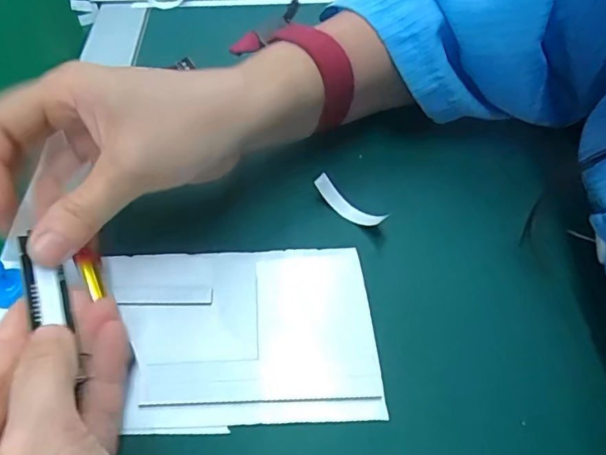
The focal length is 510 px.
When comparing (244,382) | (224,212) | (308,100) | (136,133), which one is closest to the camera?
(136,133)

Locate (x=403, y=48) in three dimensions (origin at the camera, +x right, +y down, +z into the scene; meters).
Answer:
(0.050, -0.092, 0.258)

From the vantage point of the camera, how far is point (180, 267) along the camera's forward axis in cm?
24.4

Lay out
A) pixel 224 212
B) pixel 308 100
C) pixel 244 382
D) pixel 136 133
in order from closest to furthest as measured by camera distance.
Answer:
pixel 136 133, pixel 244 382, pixel 308 100, pixel 224 212

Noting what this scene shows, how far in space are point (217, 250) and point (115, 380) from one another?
3.25 inches

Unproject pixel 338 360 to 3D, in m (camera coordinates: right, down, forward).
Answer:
(0.014, 0.055, 0.222)

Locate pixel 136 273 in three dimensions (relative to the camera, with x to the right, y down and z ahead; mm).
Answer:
(-81, 22, 241)

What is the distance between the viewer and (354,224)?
0.263m

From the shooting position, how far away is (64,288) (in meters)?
0.199

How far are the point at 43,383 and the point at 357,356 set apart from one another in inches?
4.91

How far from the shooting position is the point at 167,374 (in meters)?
0.213

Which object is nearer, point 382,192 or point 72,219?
point 72,219

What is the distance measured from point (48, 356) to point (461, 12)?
23.4cm

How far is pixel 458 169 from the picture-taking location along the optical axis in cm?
28.6

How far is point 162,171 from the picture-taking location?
0.673 feet

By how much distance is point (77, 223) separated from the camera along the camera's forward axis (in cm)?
19.5

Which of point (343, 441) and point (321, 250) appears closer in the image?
point (343, 441)

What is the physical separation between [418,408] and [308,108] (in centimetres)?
13.8

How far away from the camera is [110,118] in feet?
0.657

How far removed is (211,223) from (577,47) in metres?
0.196

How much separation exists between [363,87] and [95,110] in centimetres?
13.2

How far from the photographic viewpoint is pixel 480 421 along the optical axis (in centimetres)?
21.0

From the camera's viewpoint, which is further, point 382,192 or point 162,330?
point 382,192
